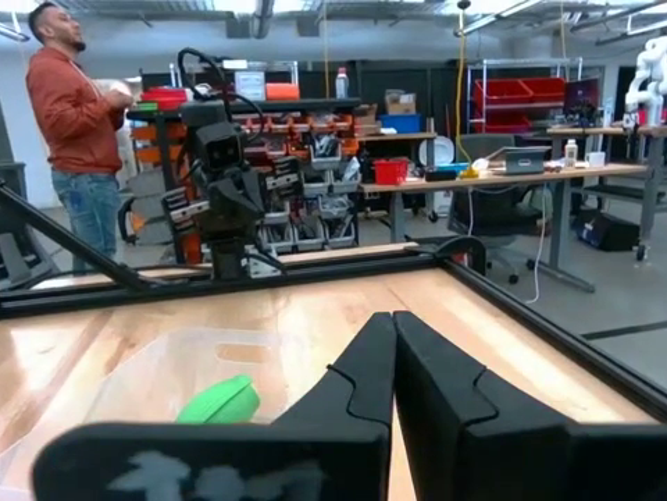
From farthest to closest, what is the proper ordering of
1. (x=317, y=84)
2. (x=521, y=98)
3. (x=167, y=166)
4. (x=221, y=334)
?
(x=521, y=98)
(x=317, y=84)
(x=167, y=166)
(x=221, y=334)

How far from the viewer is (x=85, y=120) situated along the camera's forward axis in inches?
87.33

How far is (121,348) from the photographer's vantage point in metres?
0.562

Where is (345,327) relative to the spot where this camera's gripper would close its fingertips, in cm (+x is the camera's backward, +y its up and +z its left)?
(-47.0, -8.1, -0.2)

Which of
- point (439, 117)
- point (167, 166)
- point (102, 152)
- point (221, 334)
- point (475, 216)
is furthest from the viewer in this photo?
point (439, 117)

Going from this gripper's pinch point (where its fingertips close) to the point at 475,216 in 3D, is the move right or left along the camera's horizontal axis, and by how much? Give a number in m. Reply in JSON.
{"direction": "right", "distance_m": 0.893}

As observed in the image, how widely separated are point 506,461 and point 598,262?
3.718 m

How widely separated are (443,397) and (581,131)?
13.379 ft

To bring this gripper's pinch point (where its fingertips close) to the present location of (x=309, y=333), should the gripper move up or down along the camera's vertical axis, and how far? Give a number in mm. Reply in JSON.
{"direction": "down", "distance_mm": 86}

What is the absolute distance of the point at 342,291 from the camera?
0.705m

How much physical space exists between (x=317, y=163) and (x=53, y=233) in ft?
5.401

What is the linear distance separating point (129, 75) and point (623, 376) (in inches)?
199.99

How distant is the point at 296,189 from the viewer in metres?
0.626

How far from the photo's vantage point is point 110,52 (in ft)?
14.669

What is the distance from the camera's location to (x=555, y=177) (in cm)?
245.5

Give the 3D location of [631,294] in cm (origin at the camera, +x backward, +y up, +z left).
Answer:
(-265.0, -26.6, -180.8)

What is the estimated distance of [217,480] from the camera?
0.118ft

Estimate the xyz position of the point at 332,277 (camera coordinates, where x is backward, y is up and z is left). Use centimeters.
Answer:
(-75.7, -4.6, 0.1)

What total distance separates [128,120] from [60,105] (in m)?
0.480

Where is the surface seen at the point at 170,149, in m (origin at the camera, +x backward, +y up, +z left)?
(-2.465, 0.548, 0.888)

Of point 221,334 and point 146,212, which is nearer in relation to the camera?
point 221,334

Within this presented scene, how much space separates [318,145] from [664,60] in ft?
8.086

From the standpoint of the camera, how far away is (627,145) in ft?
10.506

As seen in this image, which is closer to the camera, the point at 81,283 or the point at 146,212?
the point at 81,283

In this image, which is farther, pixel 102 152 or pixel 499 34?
pixel 499 34

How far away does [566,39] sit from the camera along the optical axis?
4.871m

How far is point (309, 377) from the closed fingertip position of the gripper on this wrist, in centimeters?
38.2
